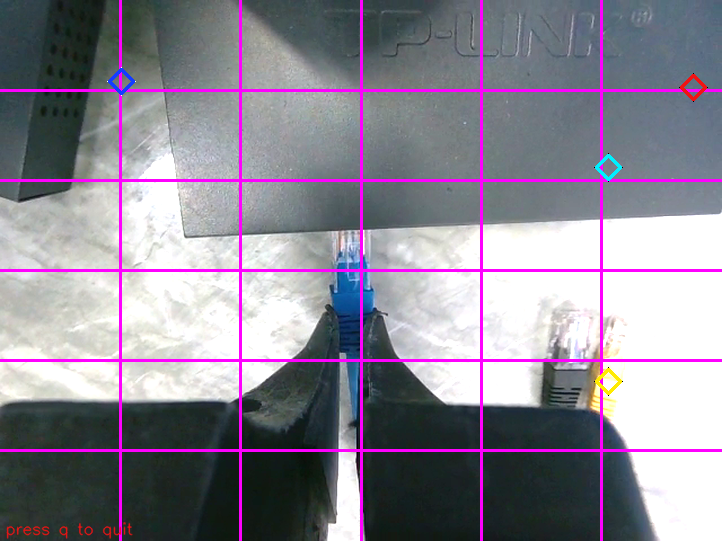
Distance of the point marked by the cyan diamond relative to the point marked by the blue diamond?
approximately 5.6 in
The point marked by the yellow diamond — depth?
approximately 6.4 in
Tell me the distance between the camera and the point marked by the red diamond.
approximately 4.7 in
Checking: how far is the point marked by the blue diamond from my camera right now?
approximately 5.0 in
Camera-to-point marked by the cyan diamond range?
approximately 4.9 in
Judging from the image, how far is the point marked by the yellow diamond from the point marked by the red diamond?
approximately 4.0 in
